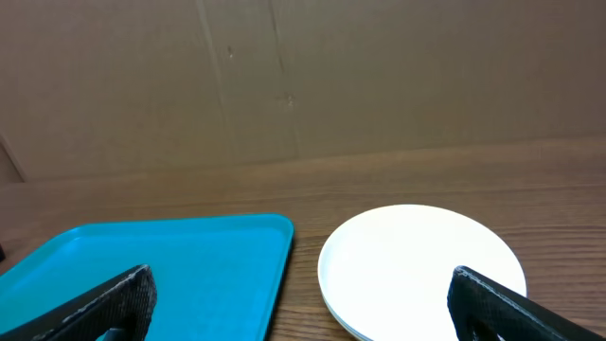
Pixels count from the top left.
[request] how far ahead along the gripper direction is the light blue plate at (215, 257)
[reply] approximately 24.9 cm
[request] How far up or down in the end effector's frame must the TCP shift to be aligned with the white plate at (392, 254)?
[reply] down: 15.9 cm
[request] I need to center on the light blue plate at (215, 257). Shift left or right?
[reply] left
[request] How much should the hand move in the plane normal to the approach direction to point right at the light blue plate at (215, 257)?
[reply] left: 11.4 cm and down: 20.3 cm
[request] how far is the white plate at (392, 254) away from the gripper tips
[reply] approximately 27.8 cm
